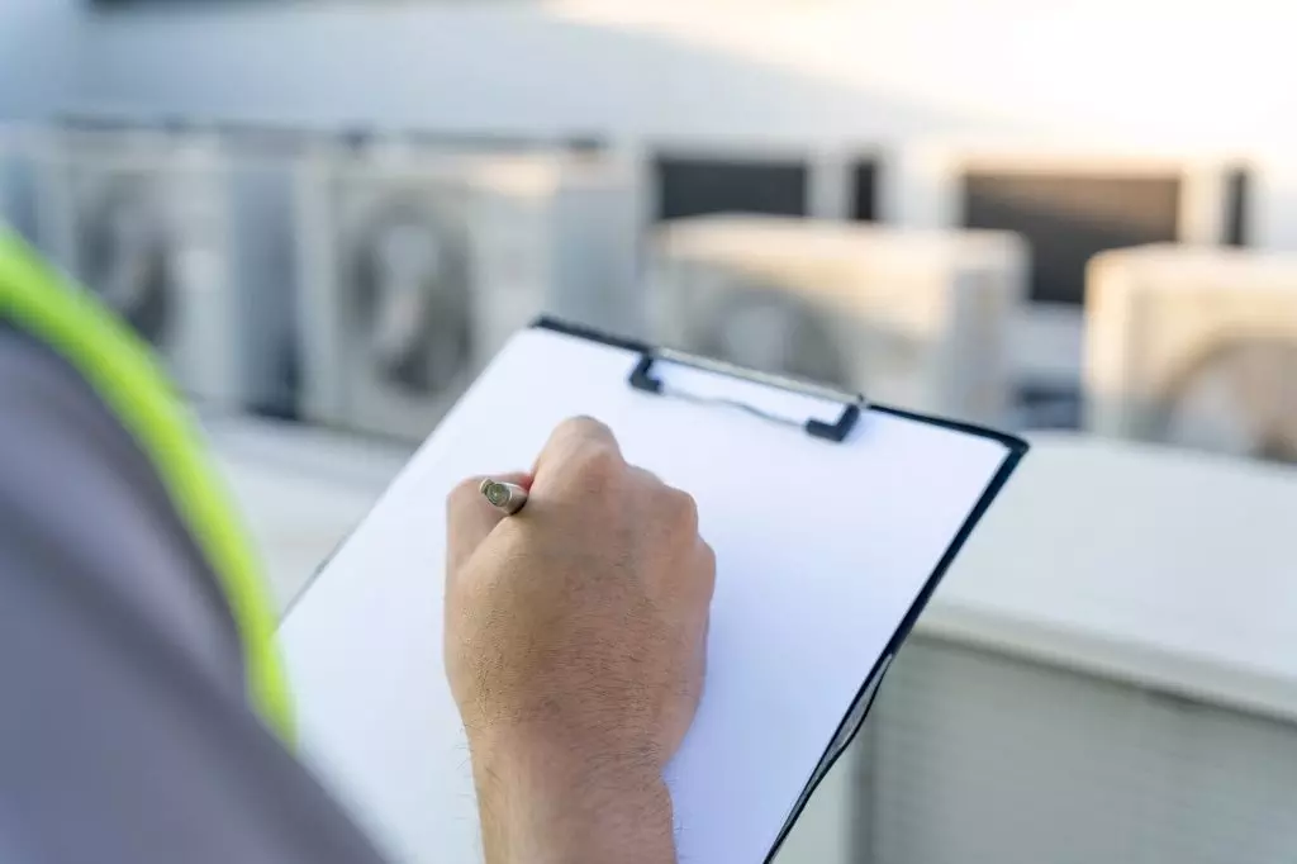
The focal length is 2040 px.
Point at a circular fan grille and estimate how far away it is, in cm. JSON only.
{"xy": [414, 295], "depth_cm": 489.8}
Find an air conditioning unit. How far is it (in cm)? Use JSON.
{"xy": [845, 305], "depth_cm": 403.4}
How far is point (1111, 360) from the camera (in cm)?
363.1
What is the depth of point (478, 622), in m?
2.05
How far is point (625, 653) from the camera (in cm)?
201.2
